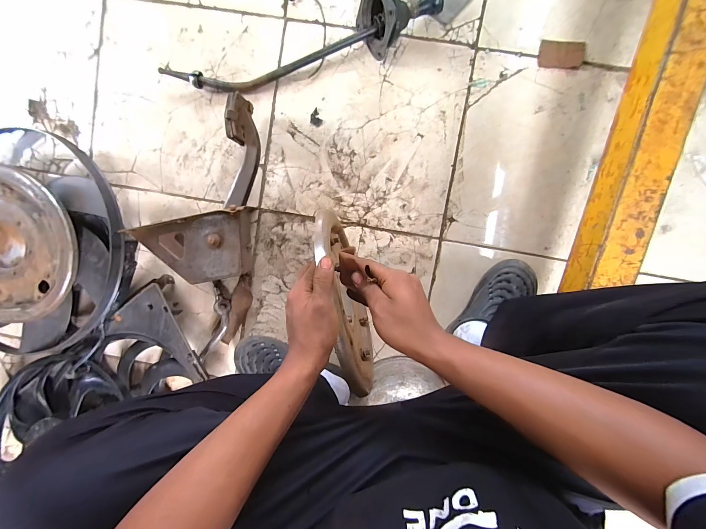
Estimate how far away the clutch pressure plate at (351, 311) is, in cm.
51.3
